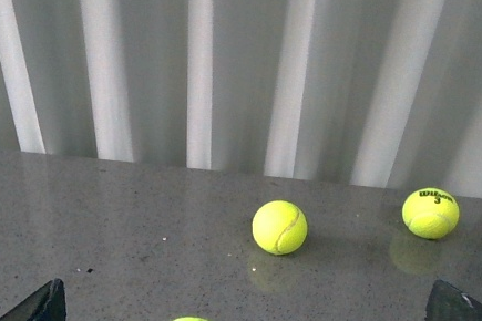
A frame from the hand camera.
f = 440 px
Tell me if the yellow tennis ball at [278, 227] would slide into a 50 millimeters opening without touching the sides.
No.
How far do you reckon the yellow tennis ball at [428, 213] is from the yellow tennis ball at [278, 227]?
214 millimeters.
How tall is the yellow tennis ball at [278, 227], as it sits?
60 millimeters.
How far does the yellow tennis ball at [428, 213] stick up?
58 millimeters.
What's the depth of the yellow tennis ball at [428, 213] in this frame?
578 millimeters.
